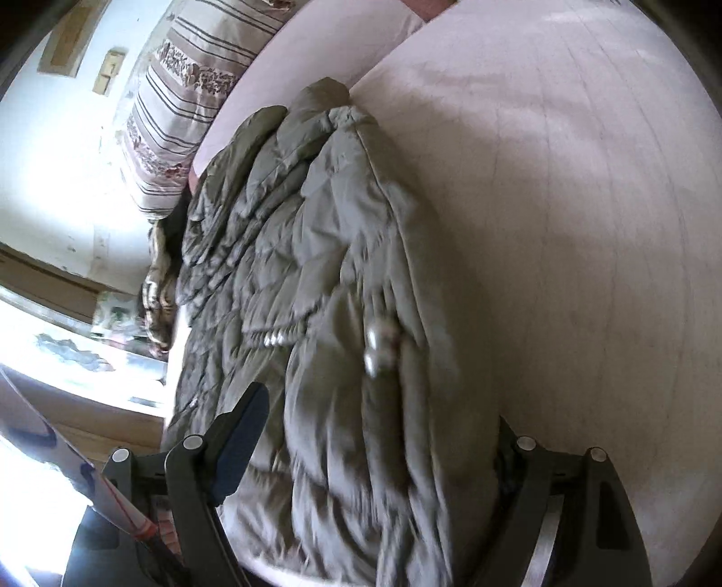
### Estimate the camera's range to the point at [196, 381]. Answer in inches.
13.0 inches

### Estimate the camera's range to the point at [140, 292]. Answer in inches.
40.5 inches

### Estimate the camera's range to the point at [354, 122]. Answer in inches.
7.3 inches

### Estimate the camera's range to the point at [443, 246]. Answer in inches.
3.9 inches

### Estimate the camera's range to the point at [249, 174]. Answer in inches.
11.7 inches

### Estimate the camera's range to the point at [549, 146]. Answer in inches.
4.1 inches

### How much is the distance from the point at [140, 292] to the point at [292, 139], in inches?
49.1 inches

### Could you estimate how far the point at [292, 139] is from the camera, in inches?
9.9 inches

